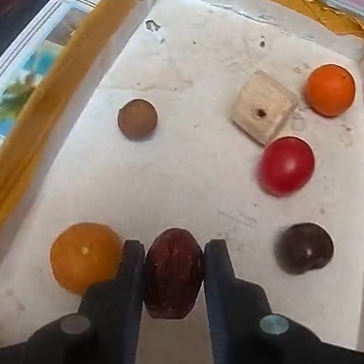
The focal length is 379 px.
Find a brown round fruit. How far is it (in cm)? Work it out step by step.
Position in the image: (137, 119)
Opposite edges: (129, 101), (147, 139)
Size in the image = √((147 - 129)² + (139 - 101)²) = 42 px
Real size ≈ 2.2 cm
Distance from the camera = focal length × real size / size in the image = 379 × 2.2 / 42 = 19.9 cm
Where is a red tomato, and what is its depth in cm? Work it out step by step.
Position in the image: (286, 166)
Opposite edges: (274, 196), (298, 137)
Size in the image = √((298 - 274)² + (196 - 137)²) = 64 px
Real size ≈ 3.4 cm
Distance from the camera = focal length × real size / size in the image = 379 × 3.4 / 64 = 20.1 cm
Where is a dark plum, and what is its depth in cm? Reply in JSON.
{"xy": [303, 248], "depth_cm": 16.6}
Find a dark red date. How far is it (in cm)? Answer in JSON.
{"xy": [173, 281], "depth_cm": 10.9}
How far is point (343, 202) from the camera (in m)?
0.207
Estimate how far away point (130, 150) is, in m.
0.205
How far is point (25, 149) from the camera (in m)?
0.160
